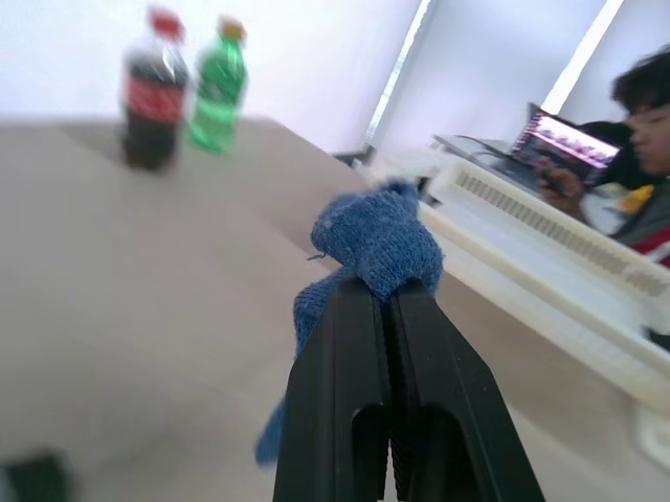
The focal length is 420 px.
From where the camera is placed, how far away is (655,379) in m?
0.29

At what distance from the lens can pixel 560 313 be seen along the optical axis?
0.32 meters

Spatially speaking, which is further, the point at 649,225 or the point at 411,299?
the point at 649,225

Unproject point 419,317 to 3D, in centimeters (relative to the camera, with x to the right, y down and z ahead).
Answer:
(1.5, 1.2, 7.5)

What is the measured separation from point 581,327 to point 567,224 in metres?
0.27

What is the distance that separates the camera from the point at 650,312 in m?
0.48

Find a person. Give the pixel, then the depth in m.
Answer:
[640, 116], 0.921 m

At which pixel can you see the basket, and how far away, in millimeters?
[544, 251], 548 millimeters

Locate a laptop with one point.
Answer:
(566, 142)

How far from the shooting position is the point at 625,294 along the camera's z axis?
0.51m

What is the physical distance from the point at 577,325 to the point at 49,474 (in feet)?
1.14

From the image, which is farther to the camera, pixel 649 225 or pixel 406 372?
pixel 649 225

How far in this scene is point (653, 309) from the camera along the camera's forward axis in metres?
0.49

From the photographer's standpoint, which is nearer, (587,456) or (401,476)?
(401,476)

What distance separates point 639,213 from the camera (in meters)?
0.99

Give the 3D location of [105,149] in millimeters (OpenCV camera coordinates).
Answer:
(-254, -117, 450)

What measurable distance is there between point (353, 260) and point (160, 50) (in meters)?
0.40

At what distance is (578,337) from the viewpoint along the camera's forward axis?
1.044 feet

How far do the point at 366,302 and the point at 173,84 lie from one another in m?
0.42

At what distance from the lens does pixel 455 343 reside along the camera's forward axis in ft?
0.23
